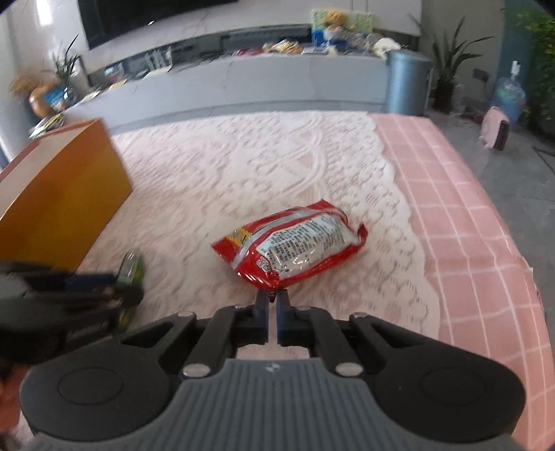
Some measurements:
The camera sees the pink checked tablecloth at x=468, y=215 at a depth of 24 centimeters.
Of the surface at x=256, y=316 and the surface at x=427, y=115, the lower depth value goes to the surface at x=256, y=316.
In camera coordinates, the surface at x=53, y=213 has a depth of 20 centimeters.
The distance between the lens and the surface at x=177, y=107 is 150 centimeters.
